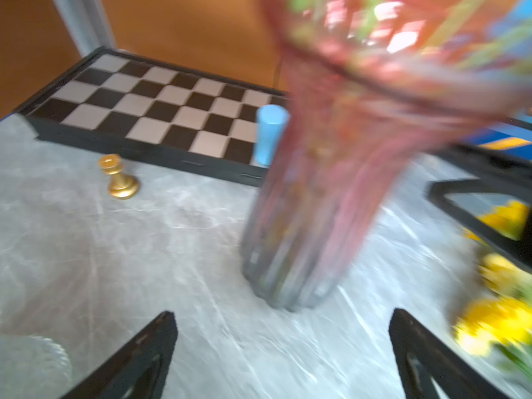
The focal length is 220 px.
Input: With sorted(objs, key=lambda o: o.x), would the gold pawn appear after or before a detection at the image's centre column?
Output: Before.
Input: If a hook dragged the chessboard located at x=150, y=111 horizontally until it reached the nearer side edge of the picture, would it move left or right?
Output: Left.
Input: Going by the picture, should the chessboard located at x=150, y=111 be shifted right or left to make it less off-centre?
Output: Right.
